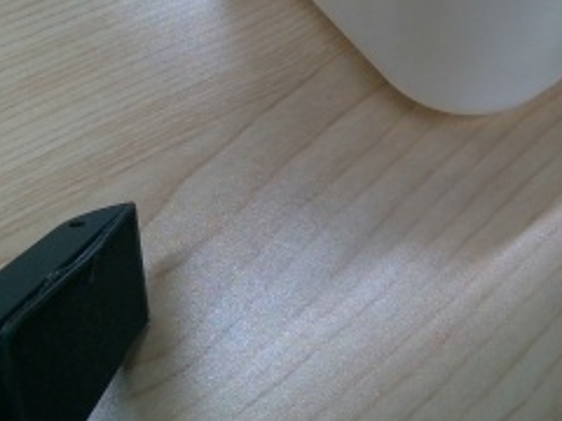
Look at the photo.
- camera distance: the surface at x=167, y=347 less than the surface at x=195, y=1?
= yep
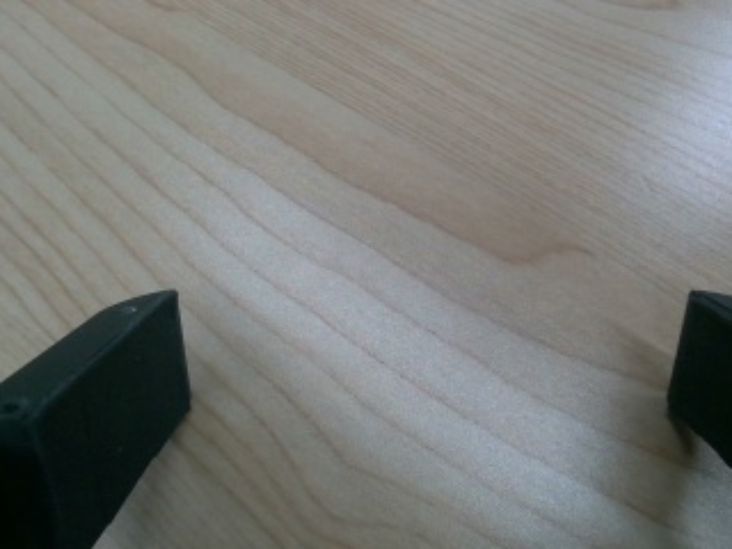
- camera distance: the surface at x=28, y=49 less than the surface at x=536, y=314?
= nope
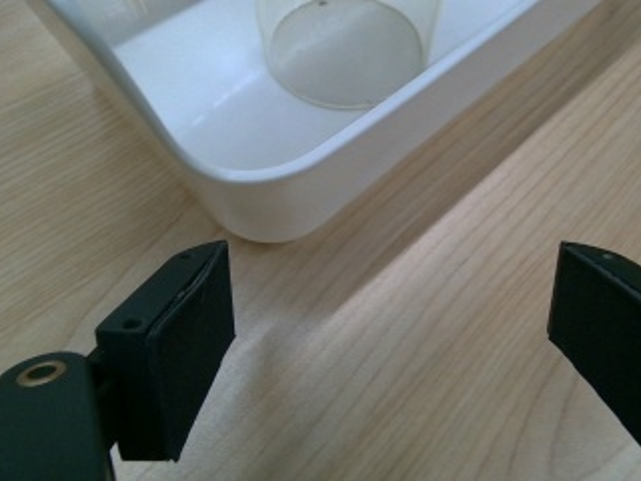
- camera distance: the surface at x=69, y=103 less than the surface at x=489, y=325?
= nope
